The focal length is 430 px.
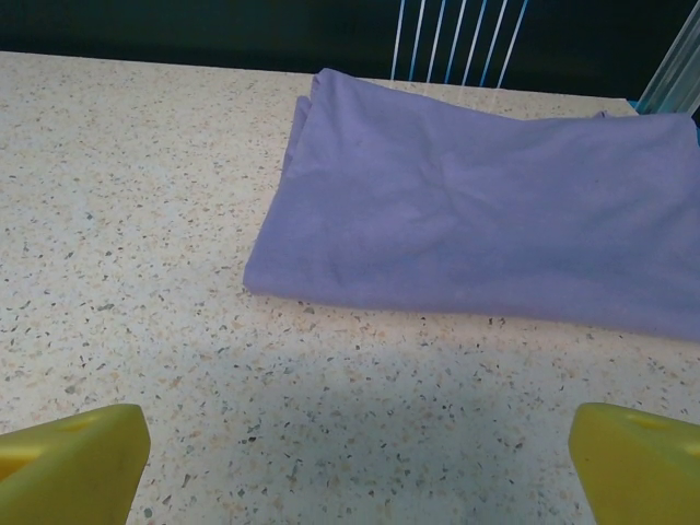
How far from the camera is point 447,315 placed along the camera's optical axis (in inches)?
8.81

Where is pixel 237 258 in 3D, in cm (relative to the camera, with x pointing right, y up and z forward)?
(-6.4, 0.5, 24.0)

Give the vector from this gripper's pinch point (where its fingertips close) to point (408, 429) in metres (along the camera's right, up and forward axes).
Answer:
(0.023, -0.034, 0.088)

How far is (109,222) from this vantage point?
0.252m

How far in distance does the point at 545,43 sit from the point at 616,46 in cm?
7.2

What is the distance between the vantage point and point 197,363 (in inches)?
7.66

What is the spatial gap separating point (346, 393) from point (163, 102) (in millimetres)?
292

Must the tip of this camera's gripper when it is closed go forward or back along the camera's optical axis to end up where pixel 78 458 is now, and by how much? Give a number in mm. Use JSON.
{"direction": "back", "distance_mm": 21}

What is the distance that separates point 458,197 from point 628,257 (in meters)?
0.105

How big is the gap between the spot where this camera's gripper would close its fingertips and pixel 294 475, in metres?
0.089

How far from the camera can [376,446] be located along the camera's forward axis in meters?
0.175

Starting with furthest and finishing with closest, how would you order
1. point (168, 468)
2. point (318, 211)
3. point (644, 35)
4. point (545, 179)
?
point (644, 35)
point (545, 179)
point (318, 211)
point (168, 468)

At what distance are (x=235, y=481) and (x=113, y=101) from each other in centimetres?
32.2

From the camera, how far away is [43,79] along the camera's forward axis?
14.23 inches

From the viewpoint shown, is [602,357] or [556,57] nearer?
[602,357]

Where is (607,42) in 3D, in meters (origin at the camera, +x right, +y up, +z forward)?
(0.245, 0.216, 0.406)

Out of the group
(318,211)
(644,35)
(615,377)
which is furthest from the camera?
(644,35)

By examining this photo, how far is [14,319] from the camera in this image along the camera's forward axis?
7.96 inches

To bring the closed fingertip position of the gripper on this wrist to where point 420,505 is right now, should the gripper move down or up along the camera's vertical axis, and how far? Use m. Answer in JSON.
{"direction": "down", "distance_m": 0.056}

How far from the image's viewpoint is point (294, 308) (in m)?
0.219

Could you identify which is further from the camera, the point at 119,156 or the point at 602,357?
the point at 119,156

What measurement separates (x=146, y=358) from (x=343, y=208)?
0.431 ft

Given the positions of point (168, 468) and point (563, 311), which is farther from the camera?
point (563, 311)

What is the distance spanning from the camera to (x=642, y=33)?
40.2 cm

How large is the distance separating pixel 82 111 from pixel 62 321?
0.210 meters

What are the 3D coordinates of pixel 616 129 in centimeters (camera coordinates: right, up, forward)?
(20.3, 10.5, 32.5)

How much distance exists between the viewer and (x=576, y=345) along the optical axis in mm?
217
